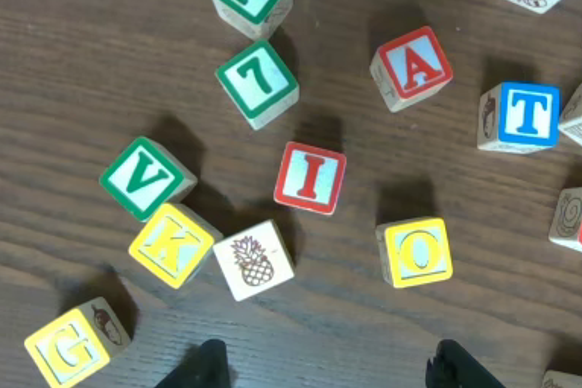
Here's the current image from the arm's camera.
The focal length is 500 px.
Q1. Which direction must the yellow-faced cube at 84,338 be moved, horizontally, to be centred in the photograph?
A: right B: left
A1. A

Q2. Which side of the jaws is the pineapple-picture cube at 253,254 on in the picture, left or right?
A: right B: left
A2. B

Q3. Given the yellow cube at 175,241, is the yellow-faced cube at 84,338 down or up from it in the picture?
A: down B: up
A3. A

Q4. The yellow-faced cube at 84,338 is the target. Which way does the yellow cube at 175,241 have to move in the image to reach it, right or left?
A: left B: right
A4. A

